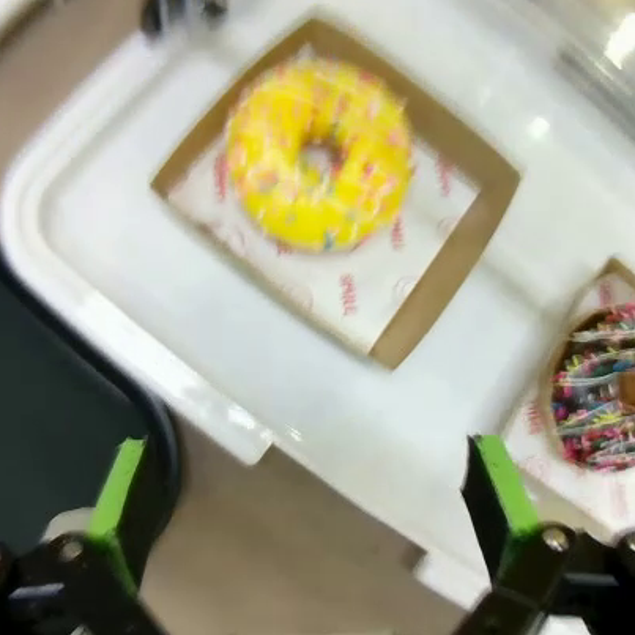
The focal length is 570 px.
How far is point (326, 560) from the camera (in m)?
0.27
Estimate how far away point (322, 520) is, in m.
0.27
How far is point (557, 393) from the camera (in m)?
0.28
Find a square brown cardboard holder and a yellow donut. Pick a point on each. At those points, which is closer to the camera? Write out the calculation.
Square brown cardboard holder: pixel (437, 128), depth: about 29.7 cm
Yellow donut: pixel (304, 101), depth: about 26.2 cm
Comparison: 26.2 < 29.7
Closer to the camera: yellow donut
